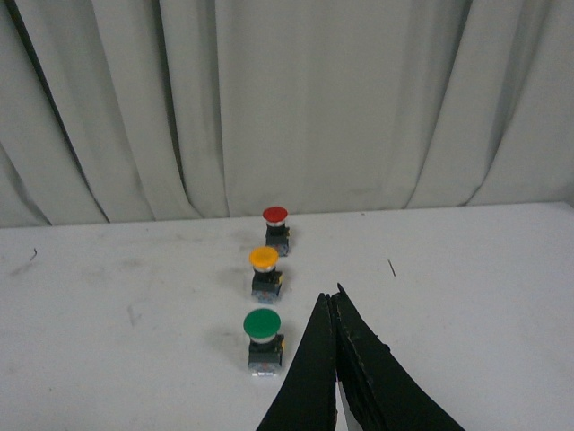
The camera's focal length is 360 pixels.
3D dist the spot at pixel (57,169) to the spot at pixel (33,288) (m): 0.197
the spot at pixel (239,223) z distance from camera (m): 0.660
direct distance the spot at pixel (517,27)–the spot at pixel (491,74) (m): 0.064
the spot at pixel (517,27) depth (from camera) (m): 0.489
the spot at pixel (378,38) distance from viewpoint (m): 0.482
